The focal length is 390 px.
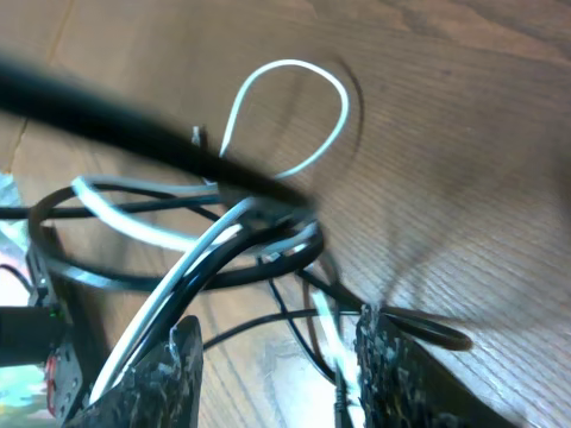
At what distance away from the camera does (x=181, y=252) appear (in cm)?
34.1

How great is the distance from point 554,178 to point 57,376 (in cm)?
45.5

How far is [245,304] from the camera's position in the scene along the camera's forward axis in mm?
277

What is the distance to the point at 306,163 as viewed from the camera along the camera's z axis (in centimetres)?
26.5

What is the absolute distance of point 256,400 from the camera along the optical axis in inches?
10.03

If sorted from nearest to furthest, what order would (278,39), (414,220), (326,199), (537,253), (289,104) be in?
(537,253), (414,220), (326,199), (289,104), (278,39)

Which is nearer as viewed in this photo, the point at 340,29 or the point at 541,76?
the point at 541,76

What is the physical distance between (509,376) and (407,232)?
79 mm

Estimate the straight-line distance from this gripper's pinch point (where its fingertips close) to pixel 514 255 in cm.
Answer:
13.4

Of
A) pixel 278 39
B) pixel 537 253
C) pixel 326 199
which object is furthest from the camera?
pixel 278 39

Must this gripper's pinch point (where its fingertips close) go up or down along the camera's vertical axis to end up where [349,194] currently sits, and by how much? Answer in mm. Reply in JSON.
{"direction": "up", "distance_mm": 46}

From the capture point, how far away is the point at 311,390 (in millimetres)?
230

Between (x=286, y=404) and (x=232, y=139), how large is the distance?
203 millimetres

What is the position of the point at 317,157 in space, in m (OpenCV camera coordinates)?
(0.021, -0.038, 0.259)

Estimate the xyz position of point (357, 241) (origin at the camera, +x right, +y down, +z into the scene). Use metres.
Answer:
(0.042, 0.016, 0.228)

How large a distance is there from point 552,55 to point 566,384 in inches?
5.65

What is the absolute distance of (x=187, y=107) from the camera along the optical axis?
377 mm

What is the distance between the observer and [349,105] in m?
0.251

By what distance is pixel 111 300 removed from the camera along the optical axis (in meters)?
0.408

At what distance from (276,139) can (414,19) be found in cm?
11.8

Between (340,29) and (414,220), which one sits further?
(340,29)

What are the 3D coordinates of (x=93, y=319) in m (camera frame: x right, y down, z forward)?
(-0.217, 0.119, 0.426)

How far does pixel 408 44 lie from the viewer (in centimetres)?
23.1

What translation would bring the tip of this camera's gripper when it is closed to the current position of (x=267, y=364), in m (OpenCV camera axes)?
(-0.009, 0.065, 0.160)

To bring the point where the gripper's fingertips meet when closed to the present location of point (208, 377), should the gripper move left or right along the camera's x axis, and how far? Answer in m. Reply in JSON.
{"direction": "left", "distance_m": 0.054}

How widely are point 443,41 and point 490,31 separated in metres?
0.024

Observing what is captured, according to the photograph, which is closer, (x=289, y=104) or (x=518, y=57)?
(x=518, y=57)
